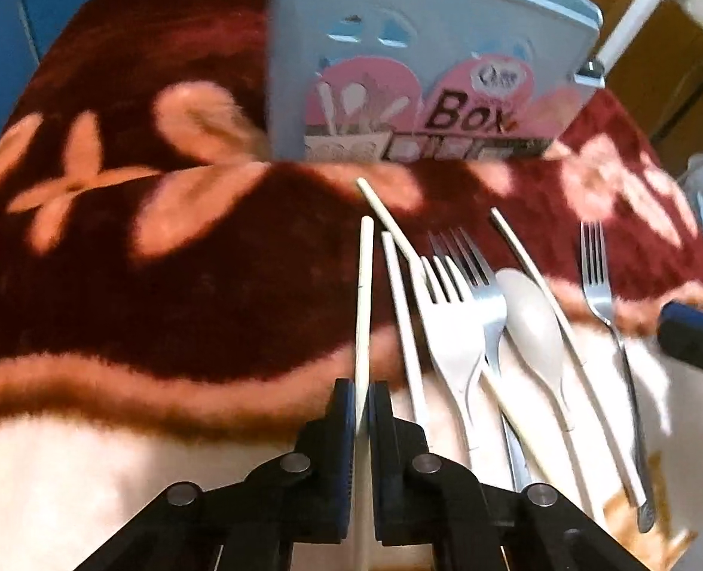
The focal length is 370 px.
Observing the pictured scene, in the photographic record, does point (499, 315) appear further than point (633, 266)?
No

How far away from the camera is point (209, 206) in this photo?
0.152 metres

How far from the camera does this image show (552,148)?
0.245m

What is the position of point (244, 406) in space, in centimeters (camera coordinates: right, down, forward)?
(-3.8, 4.3, 12.2)

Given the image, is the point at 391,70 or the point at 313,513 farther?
the point at 391,70

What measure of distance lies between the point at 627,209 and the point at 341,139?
21.3 centimetres

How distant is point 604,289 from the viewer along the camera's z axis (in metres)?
0.172

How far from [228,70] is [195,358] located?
0.179 metres

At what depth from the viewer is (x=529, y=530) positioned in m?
0.056

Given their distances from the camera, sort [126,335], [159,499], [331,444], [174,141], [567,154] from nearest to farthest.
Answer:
[159,499] → [331,444] → [126,335] → [174,141] → [567,154]

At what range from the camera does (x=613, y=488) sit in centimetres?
12.7

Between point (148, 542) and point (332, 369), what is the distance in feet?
0.298

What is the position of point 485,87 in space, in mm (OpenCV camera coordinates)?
(62, -94, 148)

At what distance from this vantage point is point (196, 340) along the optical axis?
0.128 metres

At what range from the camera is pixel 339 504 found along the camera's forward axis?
0.069 m

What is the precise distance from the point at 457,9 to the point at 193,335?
0.159m

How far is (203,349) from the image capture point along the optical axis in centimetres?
12.8

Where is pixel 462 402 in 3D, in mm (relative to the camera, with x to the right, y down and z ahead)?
(42, 44, 131)

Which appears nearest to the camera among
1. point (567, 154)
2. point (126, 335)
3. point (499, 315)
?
point (126, 335)

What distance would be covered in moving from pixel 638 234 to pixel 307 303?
0.232 meters

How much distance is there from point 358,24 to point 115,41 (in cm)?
23.6

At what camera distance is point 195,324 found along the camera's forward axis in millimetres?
131

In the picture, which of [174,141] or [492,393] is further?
[174,141]
